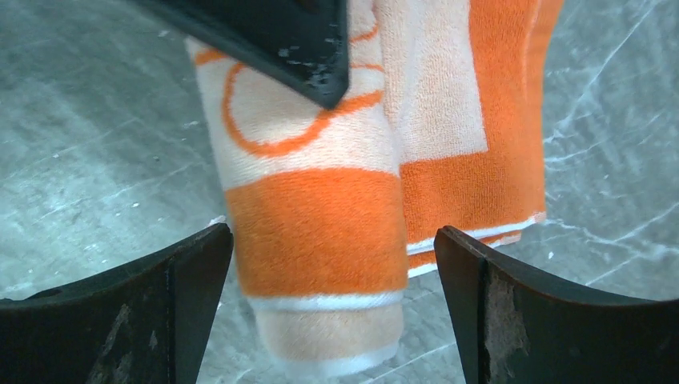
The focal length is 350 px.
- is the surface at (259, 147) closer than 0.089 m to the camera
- no
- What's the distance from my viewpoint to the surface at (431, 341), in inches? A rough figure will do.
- 9 in
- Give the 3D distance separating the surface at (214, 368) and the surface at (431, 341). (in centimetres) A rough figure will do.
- 13 cm
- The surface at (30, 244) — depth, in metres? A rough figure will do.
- 0.16 m
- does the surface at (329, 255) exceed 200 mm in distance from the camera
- no
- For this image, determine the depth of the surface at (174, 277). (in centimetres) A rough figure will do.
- 10 cm
